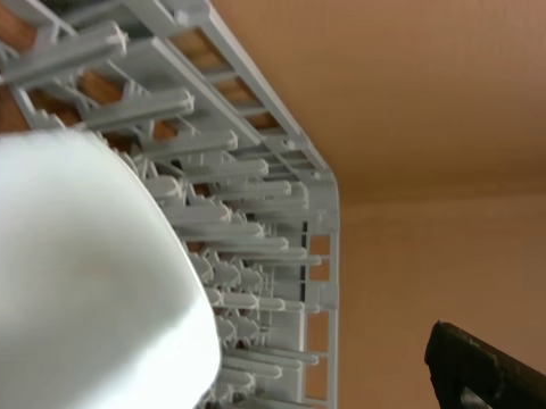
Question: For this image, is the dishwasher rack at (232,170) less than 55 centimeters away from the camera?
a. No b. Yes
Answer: b.

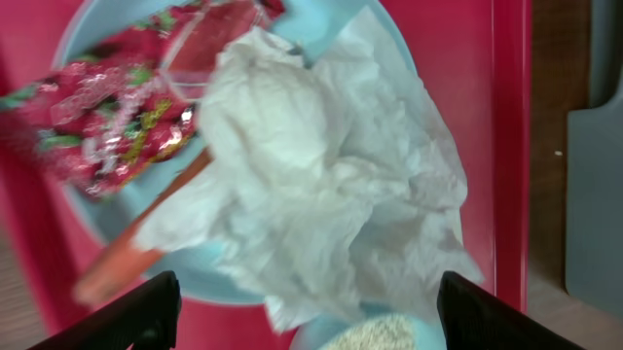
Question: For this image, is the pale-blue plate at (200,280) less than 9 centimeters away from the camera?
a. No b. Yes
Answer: a.

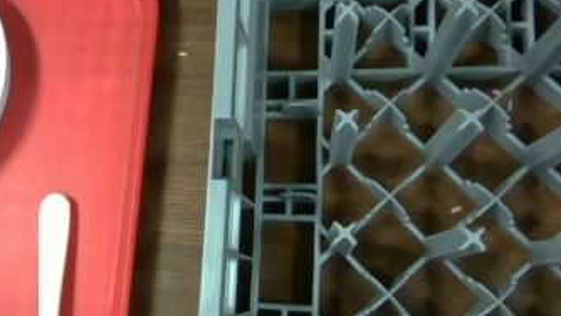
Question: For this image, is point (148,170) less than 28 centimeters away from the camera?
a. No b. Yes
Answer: a.

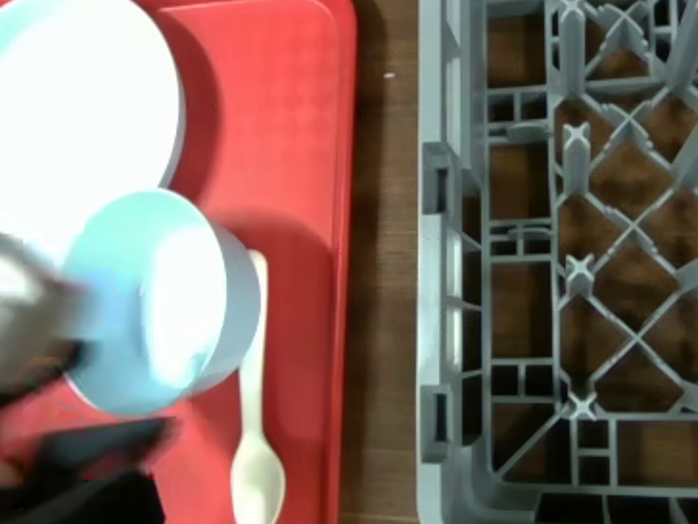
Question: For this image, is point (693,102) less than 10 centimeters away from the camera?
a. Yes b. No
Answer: b.

